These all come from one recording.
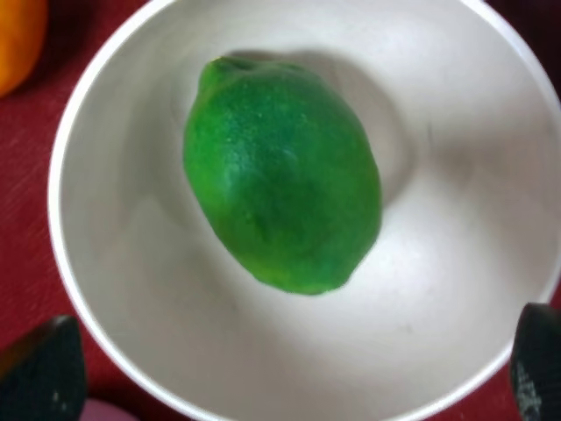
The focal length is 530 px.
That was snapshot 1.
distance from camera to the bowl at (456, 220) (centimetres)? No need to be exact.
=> approximately 21 centimeters
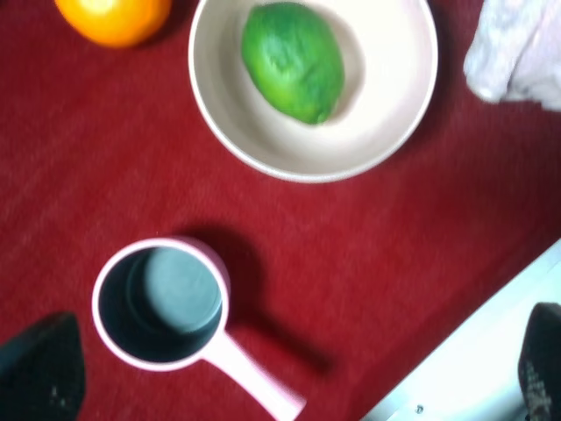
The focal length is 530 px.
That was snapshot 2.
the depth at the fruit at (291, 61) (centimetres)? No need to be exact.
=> approximately 33 centimeters
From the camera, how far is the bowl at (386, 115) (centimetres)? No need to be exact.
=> approximately 37 centimeters
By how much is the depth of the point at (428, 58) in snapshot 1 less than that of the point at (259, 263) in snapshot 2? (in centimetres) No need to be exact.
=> 21 centimeters
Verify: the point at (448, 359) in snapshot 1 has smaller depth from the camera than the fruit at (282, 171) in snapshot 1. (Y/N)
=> N
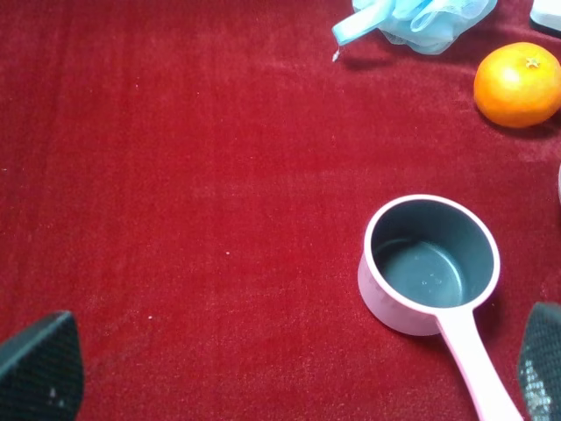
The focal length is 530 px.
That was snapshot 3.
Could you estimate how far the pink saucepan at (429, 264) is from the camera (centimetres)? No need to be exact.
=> approximately 40 centimeters
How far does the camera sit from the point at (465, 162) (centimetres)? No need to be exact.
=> approximately 46 centimeters
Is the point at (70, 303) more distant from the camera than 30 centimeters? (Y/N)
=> Y
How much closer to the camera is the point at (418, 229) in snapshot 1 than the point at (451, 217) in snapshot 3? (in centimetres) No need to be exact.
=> 15 centimeters
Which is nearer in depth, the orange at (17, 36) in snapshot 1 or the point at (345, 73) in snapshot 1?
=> the orange at (17, 36) in snapshot 1
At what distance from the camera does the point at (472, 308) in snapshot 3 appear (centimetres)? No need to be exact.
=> approximately 33 centimeters
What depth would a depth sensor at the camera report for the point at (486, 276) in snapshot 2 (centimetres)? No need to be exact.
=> approximately 40 centimeters
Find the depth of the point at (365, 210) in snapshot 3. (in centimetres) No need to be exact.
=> approximately 43 centimeters
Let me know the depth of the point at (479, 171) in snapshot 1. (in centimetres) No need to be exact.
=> approximately 20 centimeters
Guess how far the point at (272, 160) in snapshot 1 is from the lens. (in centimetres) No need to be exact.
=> approximately 16 centimeters
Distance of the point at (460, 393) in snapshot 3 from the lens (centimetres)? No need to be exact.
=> approximately 36 centimeters
